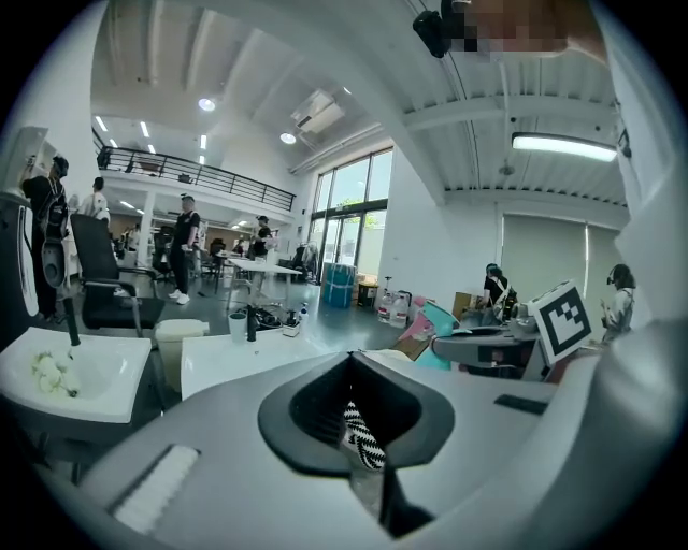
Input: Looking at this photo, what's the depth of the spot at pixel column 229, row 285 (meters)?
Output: 3.200
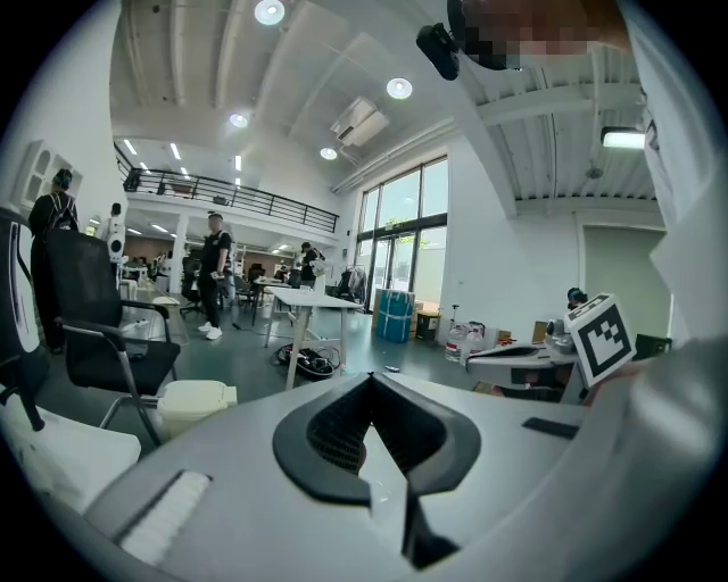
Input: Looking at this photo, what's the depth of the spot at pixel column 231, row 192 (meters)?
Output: 4.246
